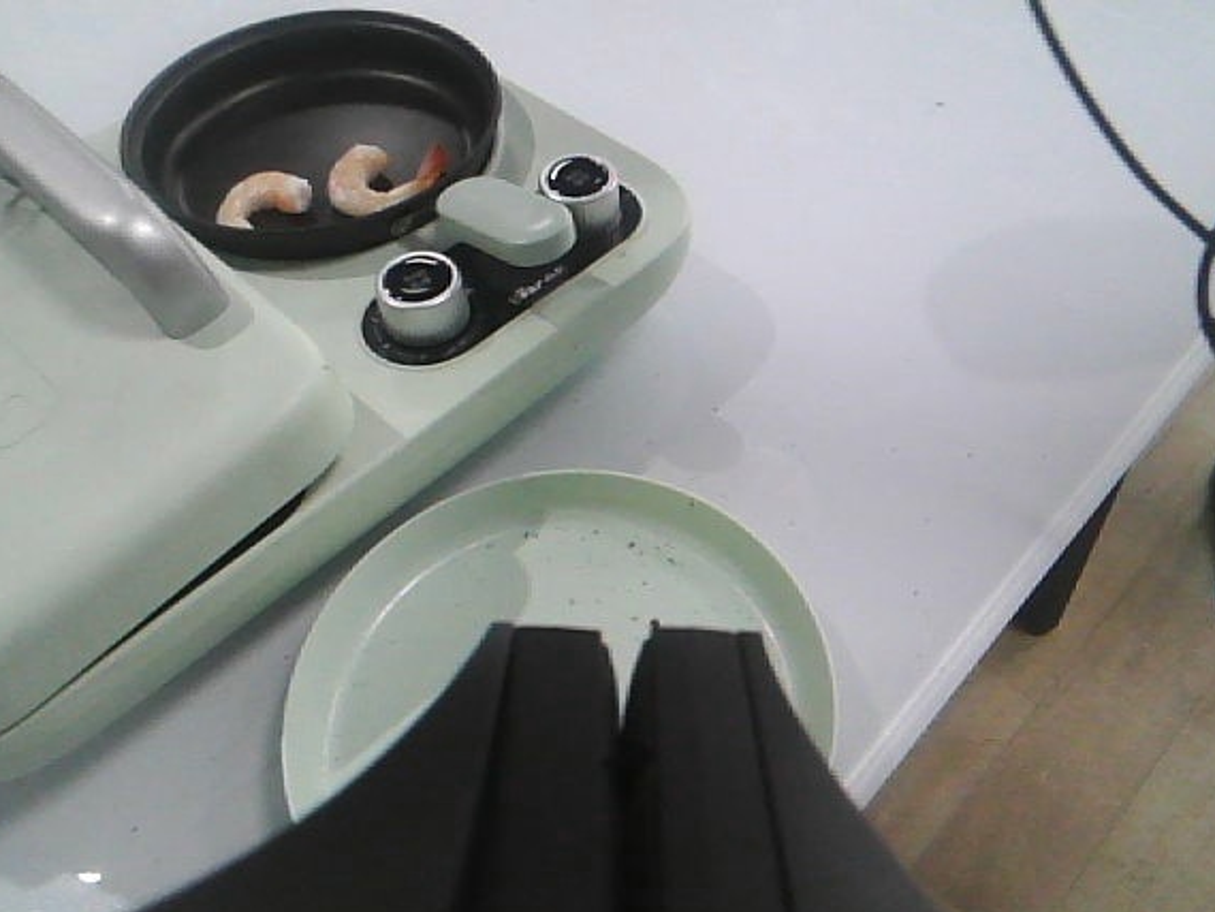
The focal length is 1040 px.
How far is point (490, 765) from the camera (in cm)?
8.7
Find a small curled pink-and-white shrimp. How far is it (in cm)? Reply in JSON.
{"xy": [263, 197], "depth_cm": 45.4}
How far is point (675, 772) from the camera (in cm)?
8.7
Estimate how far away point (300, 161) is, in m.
0.48
